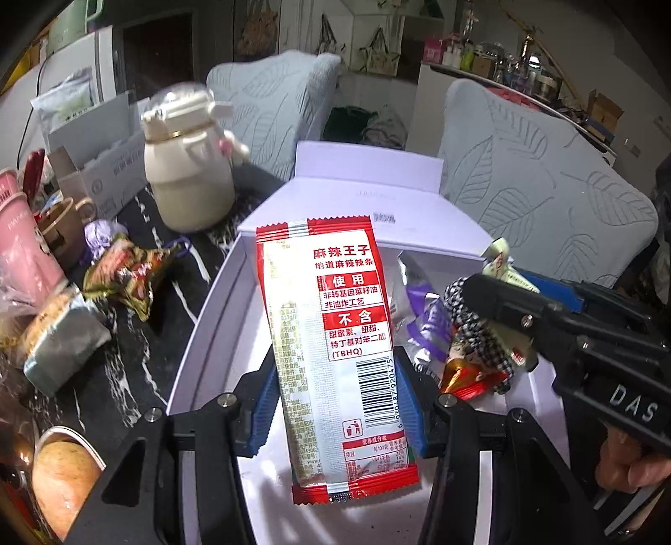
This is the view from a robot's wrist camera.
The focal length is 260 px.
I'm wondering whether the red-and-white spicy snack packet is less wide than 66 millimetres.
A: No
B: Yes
B
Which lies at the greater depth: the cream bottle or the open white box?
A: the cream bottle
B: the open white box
A
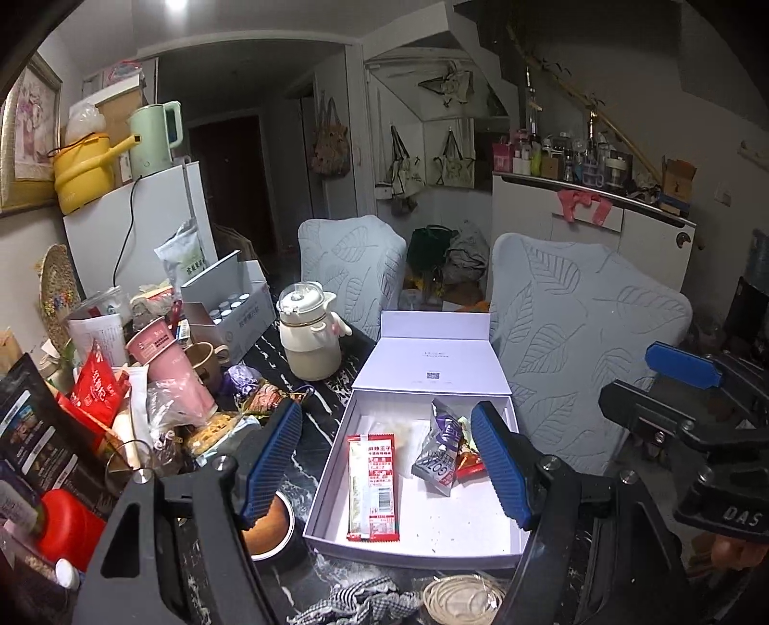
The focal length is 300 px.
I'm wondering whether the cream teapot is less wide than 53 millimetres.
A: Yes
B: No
B
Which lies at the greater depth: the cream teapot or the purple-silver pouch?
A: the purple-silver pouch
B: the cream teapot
B
